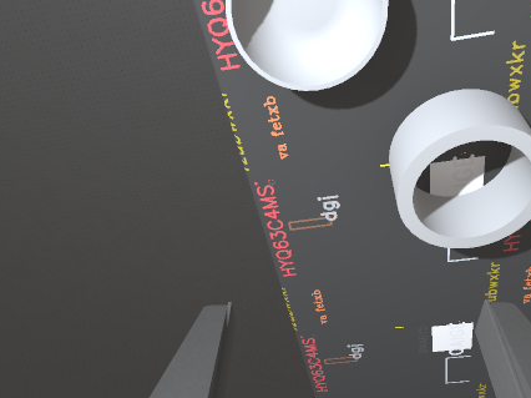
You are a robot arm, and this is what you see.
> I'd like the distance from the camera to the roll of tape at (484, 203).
35.4cm
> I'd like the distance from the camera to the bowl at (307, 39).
29.3cm
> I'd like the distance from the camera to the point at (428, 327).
47.7cm
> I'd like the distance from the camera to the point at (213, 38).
29.7cm
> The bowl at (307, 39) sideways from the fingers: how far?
1.1cm to the left
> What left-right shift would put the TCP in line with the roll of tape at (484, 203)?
11.7cm to the right
